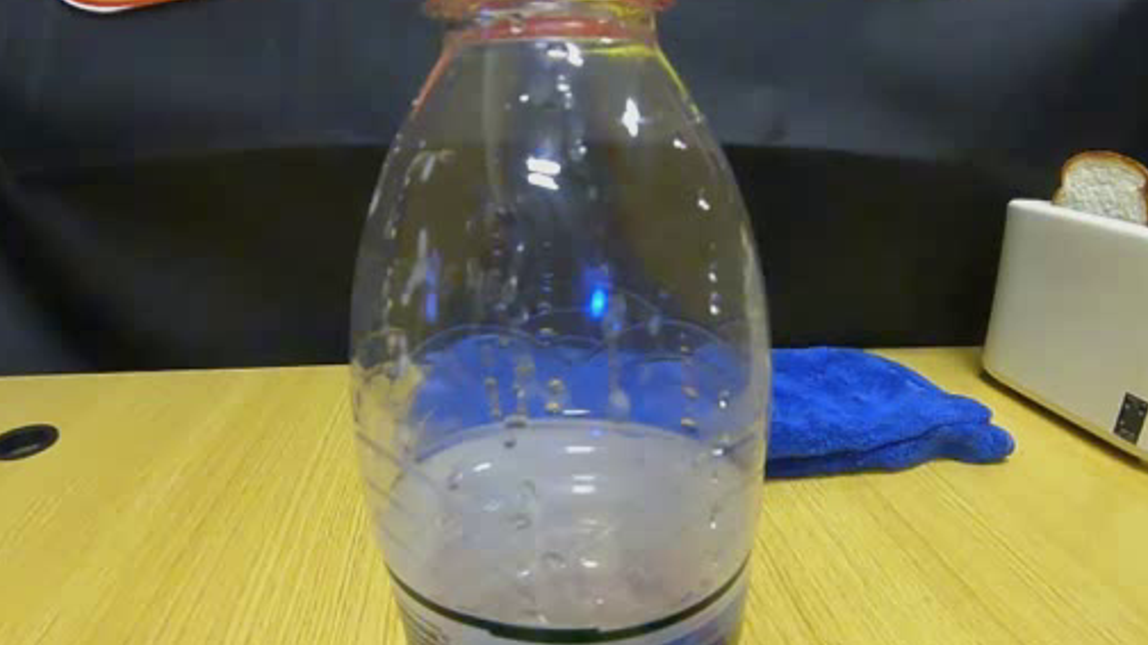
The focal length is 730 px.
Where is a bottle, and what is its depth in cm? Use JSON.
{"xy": [563, 313], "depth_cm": 8.3}
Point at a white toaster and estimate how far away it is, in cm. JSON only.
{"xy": [1140, 313], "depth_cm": 34.6}
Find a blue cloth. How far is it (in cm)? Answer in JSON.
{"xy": [866, 415], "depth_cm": 37.1}
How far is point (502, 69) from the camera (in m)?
0.082
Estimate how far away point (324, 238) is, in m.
0.509
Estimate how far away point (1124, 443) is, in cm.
36.7
